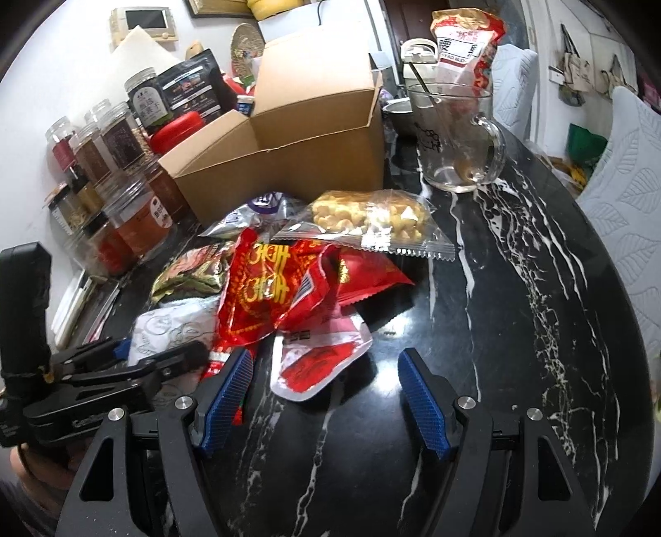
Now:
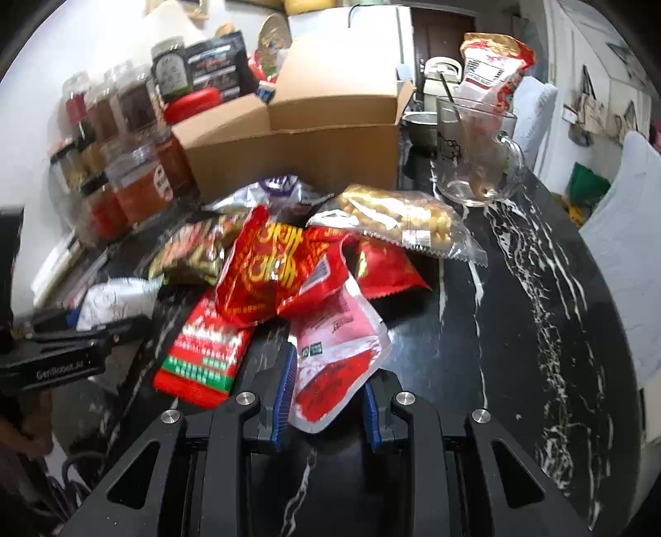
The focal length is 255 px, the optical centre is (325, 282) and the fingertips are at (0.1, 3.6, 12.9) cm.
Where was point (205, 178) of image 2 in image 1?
[198, 203]
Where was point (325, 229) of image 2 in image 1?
[309, 241]
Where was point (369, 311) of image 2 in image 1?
[352, 315]
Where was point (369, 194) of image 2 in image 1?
[335, 201]
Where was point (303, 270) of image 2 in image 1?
[295, 283]
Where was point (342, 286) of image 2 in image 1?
[326, 296]
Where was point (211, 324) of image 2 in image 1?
[220, 347]
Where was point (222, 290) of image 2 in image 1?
[222, 314]
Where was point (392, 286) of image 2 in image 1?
[374, 287]
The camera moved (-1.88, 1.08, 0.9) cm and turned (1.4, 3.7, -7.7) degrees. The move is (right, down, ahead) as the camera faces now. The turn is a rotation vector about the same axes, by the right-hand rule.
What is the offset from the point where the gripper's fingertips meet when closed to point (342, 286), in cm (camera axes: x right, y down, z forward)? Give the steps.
In image 1: (326, 296)
Lens distortion: small
Corrected for the turn = (326, 296) rotated by (-1.4, -3.7, 7.7) degrees = (307, 301)
Parallax in x = 307 − 342 = -35 px
Pixels from centre = 307 − 325 = -18 px
Depth = (focal length × move right − pixels from centre × move ahead) / parallax = (255 × (-1.88) − (-18) × 0.9) / (-35) = (-479.4 − (-16.2)) / (-35) = -463.2 / (-35) = 13.2 cm
Right of the camera = (x − centre x) × depth / focal length = (342 − 325) × 13.2 / 255 = 0.9 cm
Down from the camera = (y − centre y) × depth / focal length = (286 − 282) × 13.2 / 255 = 0.2 cm
Offset = (right, down, depth) − fingertips = (0.9, 0.2, 13.2) − (0.1, 3.6, 12.9) = (0.8, -3.4, 0.3) cm
Between the fingers? no
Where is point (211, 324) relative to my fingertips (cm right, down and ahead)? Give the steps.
In image 1: (220, 347)
Lens distortion: too large to triangulate
Estimated depth ≈ 15.7 cm
Right of the camera ≈ -7.6 cm
Down from the camera ≈ 2.9 cm
Offset = (right, down, depth) − fingertips = (-7.6, 2.9, 15.7) − (0.1, 3.6, 12.9) = (-7.7, -0.7, 2.8) cm
Between the fingers? no
